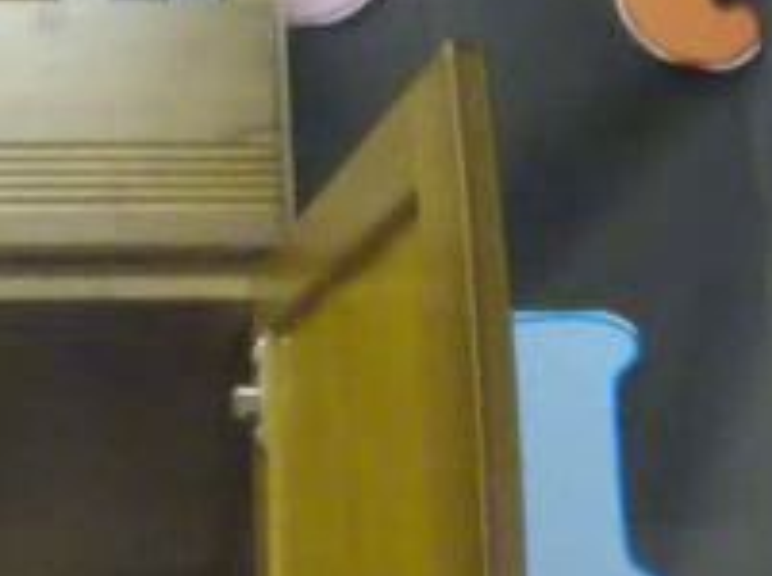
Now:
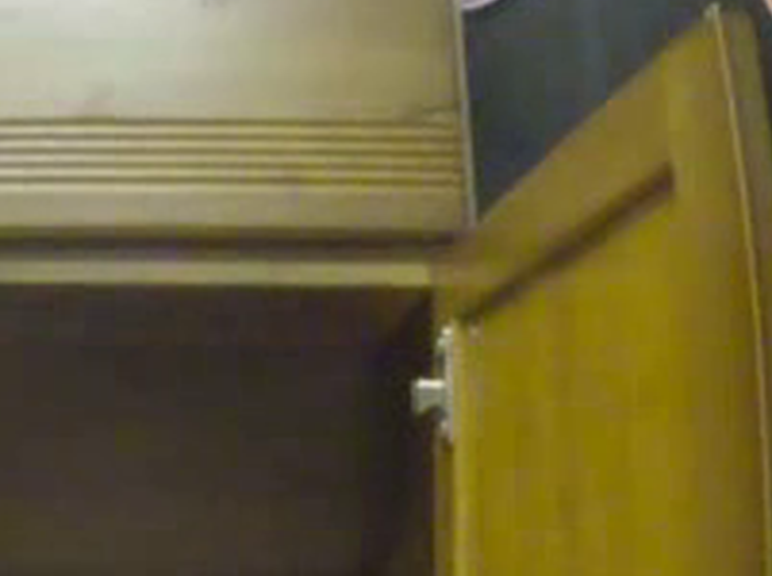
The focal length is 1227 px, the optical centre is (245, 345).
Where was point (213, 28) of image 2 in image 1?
[46, 53]
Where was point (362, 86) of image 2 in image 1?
[186, 107]
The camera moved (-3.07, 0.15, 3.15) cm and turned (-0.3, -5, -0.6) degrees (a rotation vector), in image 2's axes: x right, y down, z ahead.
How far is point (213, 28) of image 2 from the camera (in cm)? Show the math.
In image 1: (46, 53)
Lens distortion: too large to triangulate
Estimated depth ≈ 56.6 cm
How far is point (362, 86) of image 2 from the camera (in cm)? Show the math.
In image 1: (186, 107)
Lens distortion: too large to triangulate
Estimated depth ≈ 56.3 cm
